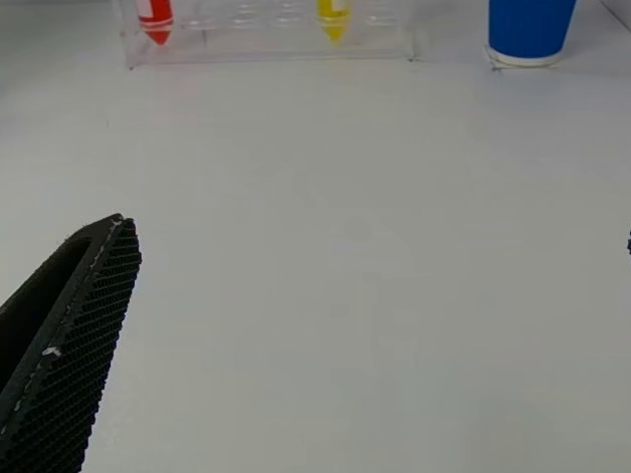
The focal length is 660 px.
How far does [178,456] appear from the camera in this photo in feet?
0.802

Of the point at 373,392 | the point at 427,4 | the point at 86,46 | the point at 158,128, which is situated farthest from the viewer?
the point at 427,4

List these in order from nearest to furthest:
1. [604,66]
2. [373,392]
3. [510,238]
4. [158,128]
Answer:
[373,392], [510,238], [158,128], [604,66]

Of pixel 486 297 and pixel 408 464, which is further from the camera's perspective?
pixel 486 297

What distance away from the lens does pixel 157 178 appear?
40.4 centimetres

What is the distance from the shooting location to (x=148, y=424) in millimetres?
256

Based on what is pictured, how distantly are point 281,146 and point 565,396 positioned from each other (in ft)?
0.802

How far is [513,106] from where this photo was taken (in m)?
0.462

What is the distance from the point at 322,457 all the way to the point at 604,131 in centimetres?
30.9

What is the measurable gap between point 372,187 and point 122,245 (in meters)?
0.278

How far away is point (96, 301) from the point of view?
0.105 metres

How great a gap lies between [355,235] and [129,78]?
273 mm

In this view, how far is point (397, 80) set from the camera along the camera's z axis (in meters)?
0.503

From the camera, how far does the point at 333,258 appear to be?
0.335m

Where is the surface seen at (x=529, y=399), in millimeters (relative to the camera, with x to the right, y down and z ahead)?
(85, 65, 257)

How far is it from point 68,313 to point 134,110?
1.334 ft

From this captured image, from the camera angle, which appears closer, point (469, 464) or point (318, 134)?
point (469, 464)

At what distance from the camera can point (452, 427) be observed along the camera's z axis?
0.248 metres

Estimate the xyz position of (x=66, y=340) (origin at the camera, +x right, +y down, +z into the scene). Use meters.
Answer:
(-0.035, 0.015, 0.093)

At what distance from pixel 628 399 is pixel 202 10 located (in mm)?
462

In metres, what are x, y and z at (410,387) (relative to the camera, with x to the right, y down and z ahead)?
(0.039, 0.062, 0.266)

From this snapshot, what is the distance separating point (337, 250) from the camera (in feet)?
1.115

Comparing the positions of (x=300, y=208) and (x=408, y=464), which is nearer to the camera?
(x=408, y=464)
